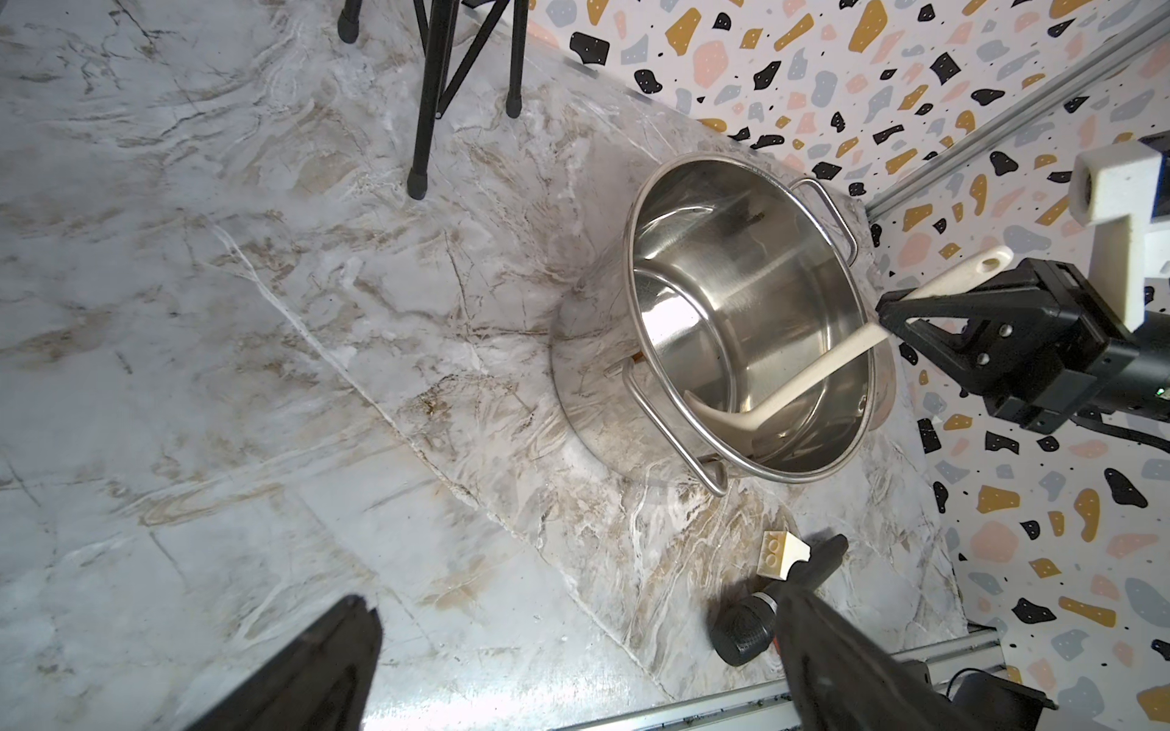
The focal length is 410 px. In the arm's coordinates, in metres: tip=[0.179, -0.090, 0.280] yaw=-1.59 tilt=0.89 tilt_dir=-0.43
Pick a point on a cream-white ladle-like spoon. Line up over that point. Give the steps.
Cream-white ladle-like spoon: at (952, 282)
Going straight down, the gripper lands at: (429, 553)
Error right in the picture ≈ 0.275 m
Error up in the picture ≈ 0.157 m
Picture right, in the arm's axes = (cos(yaw), sin(yaw)) = (cos(-1.59), sin(-1.59)) = (-0.019, -1.000)
Picture up, in the arm's axes = (-sin(yaw), cos(yaw)) = (1.000, -0.019)
Move = error right × picture right + error up × picture up = 0.275 × (-0.019, -1.000) + 0.157 × (1.000, -0.019) = (0.152, -0.278) m
Goal = tip + move = (0.179, -0.090) + (0.152, -0.278) = (0.331, -0.368) m
Distance to move = √(0.152² + (-0.278)²) = 0.317 m
Lined up before the move (within 0.02 m)? 0.317 ≥ 0.02, so no
